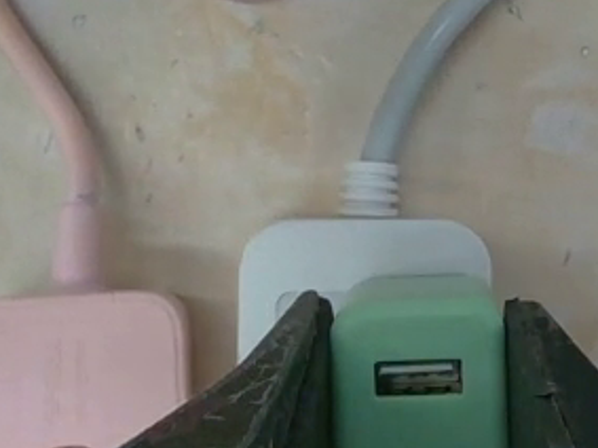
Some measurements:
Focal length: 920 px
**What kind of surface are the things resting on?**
They are on a worn, light tan surface with stains and scuff marks.

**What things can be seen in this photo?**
A green block-shaped adapter with a USB port between dark gripper fingers, a white power strip with a grey cord, and a pink case with a pink cord.

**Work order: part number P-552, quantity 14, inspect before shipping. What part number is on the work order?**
P-552

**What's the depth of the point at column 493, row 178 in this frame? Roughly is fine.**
about 8 inches

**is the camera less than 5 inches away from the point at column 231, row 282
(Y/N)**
N

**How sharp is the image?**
Slightly soft and low in detail

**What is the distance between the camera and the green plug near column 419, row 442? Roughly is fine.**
about 5 inches

